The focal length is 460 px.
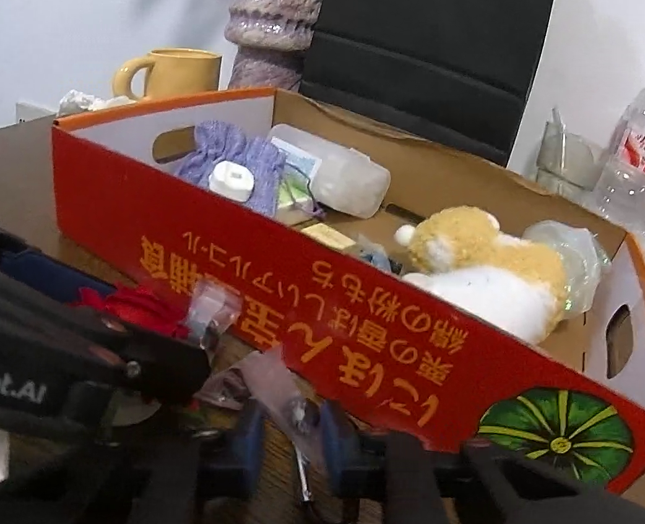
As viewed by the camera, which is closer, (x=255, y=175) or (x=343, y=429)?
(x=343, y=429)

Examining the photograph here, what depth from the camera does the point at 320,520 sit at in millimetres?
138

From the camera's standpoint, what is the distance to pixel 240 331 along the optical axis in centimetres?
20.0

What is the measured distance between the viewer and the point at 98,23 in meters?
0.818

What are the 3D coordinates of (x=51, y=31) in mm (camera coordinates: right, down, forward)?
(-661, -599, 902)

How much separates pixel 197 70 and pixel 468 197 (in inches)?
14.06

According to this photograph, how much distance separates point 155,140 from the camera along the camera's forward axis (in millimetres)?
299

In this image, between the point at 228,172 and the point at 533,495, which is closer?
the point at 533,495

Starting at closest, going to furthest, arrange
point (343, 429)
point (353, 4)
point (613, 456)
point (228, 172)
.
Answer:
point (343, 429) → point (613, 456) → point (228, 172) → point (353, 4)

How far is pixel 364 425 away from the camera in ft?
0.597

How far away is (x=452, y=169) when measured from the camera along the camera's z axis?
0.351 meters

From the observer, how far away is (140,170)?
19.2cm

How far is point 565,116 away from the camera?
50.7 centimetres

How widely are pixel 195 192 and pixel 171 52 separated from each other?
0.484 metres

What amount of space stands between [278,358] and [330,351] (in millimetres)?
24

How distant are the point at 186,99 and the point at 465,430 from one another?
0.926 feet

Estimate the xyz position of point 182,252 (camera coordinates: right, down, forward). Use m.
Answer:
(-0.062, -0.005, 0.199)

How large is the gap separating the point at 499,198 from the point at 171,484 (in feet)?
1.079

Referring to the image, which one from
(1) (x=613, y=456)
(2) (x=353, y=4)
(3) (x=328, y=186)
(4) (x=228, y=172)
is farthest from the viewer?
(2) (x=353, y=4)

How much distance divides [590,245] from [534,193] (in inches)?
3.07

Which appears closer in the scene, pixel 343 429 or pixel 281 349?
pixel 343 429

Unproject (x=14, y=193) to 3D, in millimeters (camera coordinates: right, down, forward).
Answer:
(-233, -58, 293)

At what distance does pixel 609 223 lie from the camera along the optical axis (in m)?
0.300
